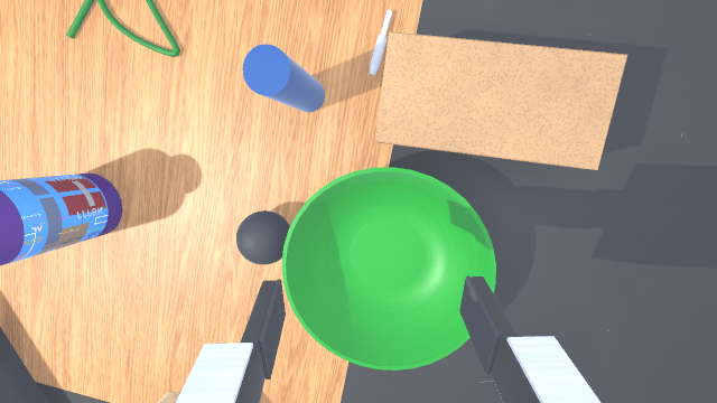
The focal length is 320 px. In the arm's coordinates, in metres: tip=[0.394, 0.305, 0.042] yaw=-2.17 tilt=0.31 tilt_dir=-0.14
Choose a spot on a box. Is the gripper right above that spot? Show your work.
Box: at (499, 99)
Spot straight below the gripper: (383, 230)
Gap right in the picture ≈ 0.067 m
Gap up in the picture ≈ 0.093 m
Picture right, in the arm's axes = (cos(yaw), sin(yaw)) = (cos(-2.17), sin(-2.17)) = (-0.564, -0.826)
Picture up, in the arm's axes = (-sin(yaw), cos(yaw)) = (0.826, -0.564)
Move = gap right · picture right + gap up · picture up = 0.067 · (-0.564, -0.826) + 0.093 · (0.826, -0.564) = (0.039, -0.108) m
New position = tip + move = (0.394, 0.305) + (0.039, -0.108) = (0.433, 0.197) m
Distance to move = √(0.039² + (-0.108)²) = 0.115 m
Lined up (within 0.02 m)? 0.115 ≥ 0.02, so no
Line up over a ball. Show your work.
Ball: at (262, 237)
Spot straight below the gripper: (383, 230)
Gap right in the picture ≈ -0.087 m
Gap up in the picture ≈ 0.001 m
Picture right, in the arm's axes = (cos(yaw), sin(yaw)) = (cos(-2.17), sin(-2.17)) = (-0.564, -0.826)
Picture up, in the arm's axes = (-sin(yaw), cos(yaw)) = (0.826, -0.564)
Move = gap right · picture right + gap up · picture up = -0.087 · (-0.564, -0.826) + 0.001 · (0.826, -0.564) = (0.050, 0.071) m
New position = tip + move = (0.394, 0.305) + (0.050, 0.071) = (0.444, 0.376) m
Distance to move = √(0.050² + 0.071²) = 0.087 m
Lined up already (within 0.02 m)? 0.087 ≥ 0.02, so no
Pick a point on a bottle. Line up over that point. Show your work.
Bottle: at (54, 213)
Spot straight below the gripper: (383, 230)
Gap right in the picture ≈ -0.235 m
Gap up in the picture ≈ 0.020 m
Picture right, in the arm's axes = (cos(yaw), sin(yaw)) = (cos(-2.17), sin(-2.17)) = (-0.564, -0.826)
Picture up, in the arm's axes = (-sin(yaw), cos(yaw)) = (0.826, -0.564)
Move = gap right · picture right + gap up · picture up = -0.235 · (-0.564, -0.826) + 0.020 · (0.826, -0.564) = (0.149, 0.183) m
New position = tip + move = (0.394, 0.305) + (0.149, 0.183) = (0.543, 0.488) m
Distance to move = √(0.149² + 0.183²) = 0.236 m
Lined up already (within 0.02 m)? 0.236 ≥ 0.02, so no
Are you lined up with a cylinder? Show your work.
Cylinder: at (281, 78)
Spot straight below the gripper: (383, 230)
Gap right in the picture ≈ -0.052 m
Gap up in the picture ≈ 0.103 m
Picture right, in the arm's axes = (cos(yaw), sin(yaw)) = (cos(-2.17), sin(-2.17)) = (-0.564, -0.826)
Picture up, in the arm's axes = (-sin(yaw), cos(yaw)) = (0.826, -0.564)
Move = gap right · picture right + gap up · picture up = -0.052 · (-0.564, -0.826) + 0.103 · (0.826, -0.564) = (0.114, -0.015) m
New position = tip + move = (0.394, 0.305) + (0.114, -0.015) = (0.508, 0.290) m
Distance to move = √(0.114² + (-0.015)²) = 0.115 m
Lined up (within 0.02 m)? 0.115 ≥ 0.02, so no
